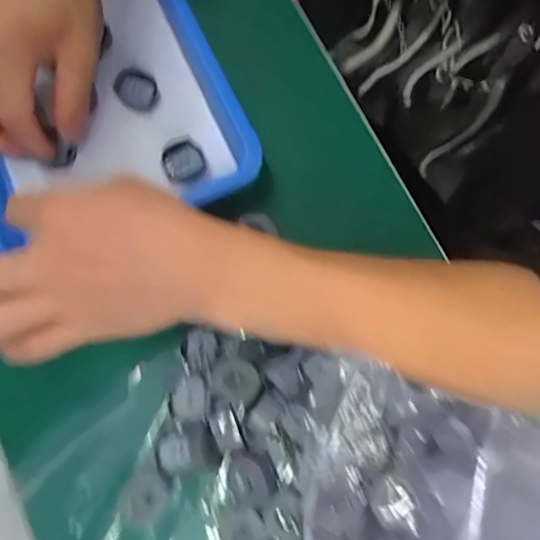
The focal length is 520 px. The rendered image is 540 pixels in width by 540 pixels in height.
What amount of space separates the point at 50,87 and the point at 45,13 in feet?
0.130

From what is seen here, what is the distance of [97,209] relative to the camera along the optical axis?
278mm

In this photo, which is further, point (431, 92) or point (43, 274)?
point (431, 92)

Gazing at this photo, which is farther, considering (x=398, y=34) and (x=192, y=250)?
(x=398, y=34)

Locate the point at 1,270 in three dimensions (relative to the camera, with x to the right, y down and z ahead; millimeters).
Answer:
(-132, 0, 255)

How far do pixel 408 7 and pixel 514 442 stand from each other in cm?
26.8

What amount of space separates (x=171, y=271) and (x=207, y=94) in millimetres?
147

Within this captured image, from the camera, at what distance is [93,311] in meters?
0.262

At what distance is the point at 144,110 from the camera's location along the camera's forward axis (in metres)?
0.346

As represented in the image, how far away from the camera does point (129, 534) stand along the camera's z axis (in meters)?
0.290

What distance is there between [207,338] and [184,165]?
0.113 metres

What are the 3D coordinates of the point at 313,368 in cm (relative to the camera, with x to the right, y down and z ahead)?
(2.4, 5.5, 28.8)

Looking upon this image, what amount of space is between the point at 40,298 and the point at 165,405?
0.312 ft

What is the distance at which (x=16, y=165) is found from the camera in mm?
340

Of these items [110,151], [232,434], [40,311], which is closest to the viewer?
[40,311]

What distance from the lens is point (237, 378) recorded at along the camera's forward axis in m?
0.302

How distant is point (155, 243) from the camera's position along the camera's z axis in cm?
26.6

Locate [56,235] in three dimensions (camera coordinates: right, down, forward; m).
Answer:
(-0.110, -0.018, 0.267)

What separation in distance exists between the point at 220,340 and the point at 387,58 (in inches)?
8.76

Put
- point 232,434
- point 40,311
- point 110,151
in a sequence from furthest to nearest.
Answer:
point 110,151 → point 232,434 → point 40,311

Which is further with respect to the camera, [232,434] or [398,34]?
[398,34]

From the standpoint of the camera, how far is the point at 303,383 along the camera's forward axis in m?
0.292

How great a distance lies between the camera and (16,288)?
25.7cm
